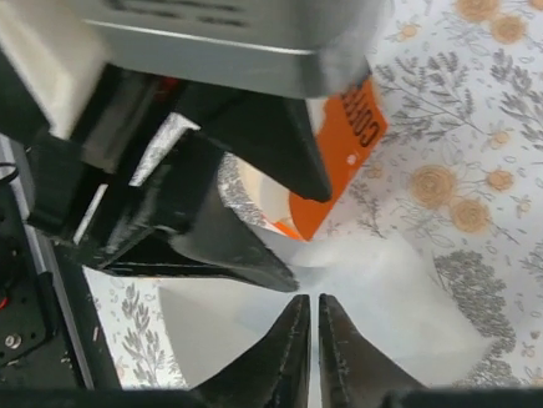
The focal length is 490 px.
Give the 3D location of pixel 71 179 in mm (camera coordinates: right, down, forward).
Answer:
(-47, -6, 121)

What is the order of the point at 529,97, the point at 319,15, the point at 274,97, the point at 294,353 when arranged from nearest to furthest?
the point at 319,15 → the point at 294,353 → the point at 274,97 → the point at 529,97

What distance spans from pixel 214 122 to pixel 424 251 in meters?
0.257

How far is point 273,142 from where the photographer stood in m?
0.193

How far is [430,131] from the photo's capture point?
42.7cm

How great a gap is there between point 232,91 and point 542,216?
12.09 inches

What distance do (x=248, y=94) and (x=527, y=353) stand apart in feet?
1.001

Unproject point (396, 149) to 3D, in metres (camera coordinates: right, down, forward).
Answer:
(0.112, -0.049, 0.433)

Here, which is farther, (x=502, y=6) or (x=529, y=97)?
(x=502, y=6)

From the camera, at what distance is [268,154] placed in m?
0.201

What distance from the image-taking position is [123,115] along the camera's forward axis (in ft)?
0.366

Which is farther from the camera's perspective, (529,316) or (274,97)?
(529,316)

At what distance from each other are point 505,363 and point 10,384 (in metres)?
0.464

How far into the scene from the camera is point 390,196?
421mm

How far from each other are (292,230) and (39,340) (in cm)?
27.9

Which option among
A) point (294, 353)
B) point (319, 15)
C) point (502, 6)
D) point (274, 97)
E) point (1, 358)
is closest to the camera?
point (319, 15)

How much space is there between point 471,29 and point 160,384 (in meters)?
0.431

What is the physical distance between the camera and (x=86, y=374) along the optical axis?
47.6 cm

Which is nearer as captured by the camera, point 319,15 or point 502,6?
point 319,15

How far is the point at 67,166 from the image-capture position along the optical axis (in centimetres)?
11.5

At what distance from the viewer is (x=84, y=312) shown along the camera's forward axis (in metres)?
0.499

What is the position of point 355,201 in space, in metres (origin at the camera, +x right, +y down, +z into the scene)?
(0.075, -0.002, 0.431)

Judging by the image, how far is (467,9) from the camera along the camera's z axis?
0.452 metres
